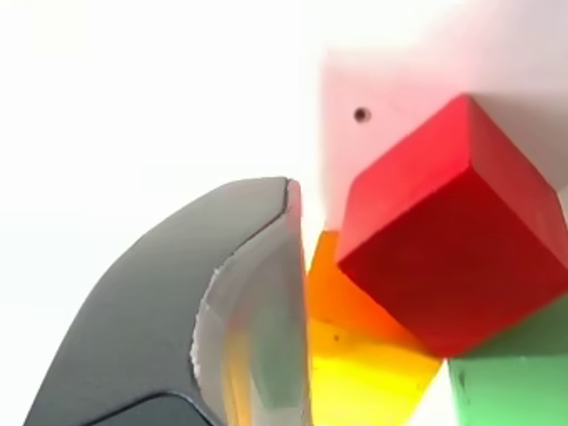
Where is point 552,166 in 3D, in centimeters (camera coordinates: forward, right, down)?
(17.0, 7.0, -1.2)

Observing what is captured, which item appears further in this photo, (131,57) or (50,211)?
(50,211)

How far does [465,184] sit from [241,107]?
70mm

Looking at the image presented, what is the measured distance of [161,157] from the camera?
0.636 feet

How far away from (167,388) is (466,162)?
0.09m

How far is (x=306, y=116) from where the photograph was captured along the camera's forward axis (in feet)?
0.58

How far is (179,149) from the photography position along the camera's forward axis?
19.1 centimetres

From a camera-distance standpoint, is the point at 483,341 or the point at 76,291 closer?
the point at 483,341

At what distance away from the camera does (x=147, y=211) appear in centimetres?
20.5

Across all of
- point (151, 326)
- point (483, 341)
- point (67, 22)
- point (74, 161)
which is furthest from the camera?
point (74, 161)

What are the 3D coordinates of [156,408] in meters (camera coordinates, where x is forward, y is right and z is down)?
(0.071, -0.014, 0.022)

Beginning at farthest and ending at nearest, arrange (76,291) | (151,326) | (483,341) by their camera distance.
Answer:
(76,291), (483,341), (151,326)

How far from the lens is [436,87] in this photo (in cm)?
16.5

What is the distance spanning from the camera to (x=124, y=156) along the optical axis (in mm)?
196

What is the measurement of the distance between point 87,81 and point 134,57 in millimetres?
17

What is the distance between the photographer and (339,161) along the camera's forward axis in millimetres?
182

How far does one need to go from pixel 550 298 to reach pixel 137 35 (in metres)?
0.12

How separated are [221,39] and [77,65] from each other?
43 millimetres

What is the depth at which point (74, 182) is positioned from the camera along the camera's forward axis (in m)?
0.21

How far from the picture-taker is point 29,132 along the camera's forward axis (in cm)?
19.9

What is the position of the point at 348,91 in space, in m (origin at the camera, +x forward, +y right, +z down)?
(0.171, 0.017, -0.031)

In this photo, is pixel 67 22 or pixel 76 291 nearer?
pixel 67 22

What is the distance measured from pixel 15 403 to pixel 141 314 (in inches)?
8.93
